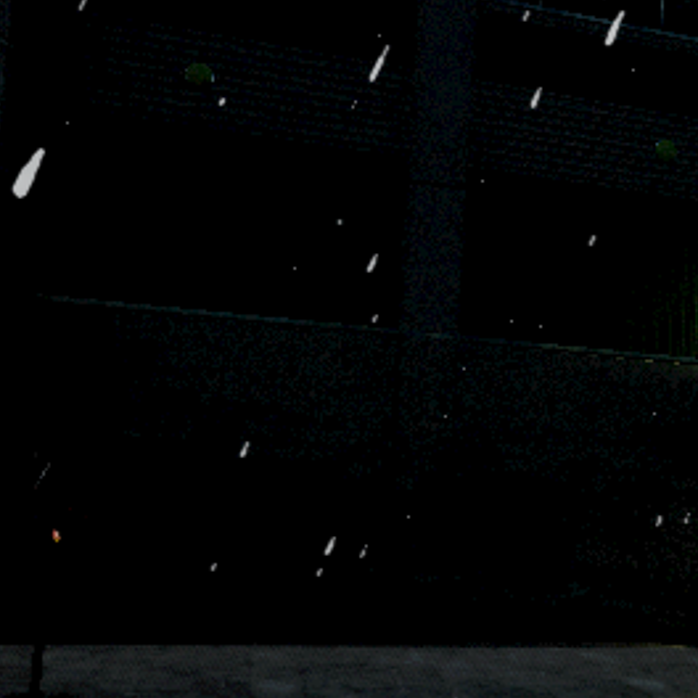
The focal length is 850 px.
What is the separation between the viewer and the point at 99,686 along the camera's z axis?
10262mm

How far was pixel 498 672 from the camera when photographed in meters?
11.3

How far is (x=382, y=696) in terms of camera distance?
996 centimetres

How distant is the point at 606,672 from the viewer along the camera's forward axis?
11.4 meters

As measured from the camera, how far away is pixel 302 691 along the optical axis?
33.3ft

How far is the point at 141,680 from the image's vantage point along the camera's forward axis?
34.6ft
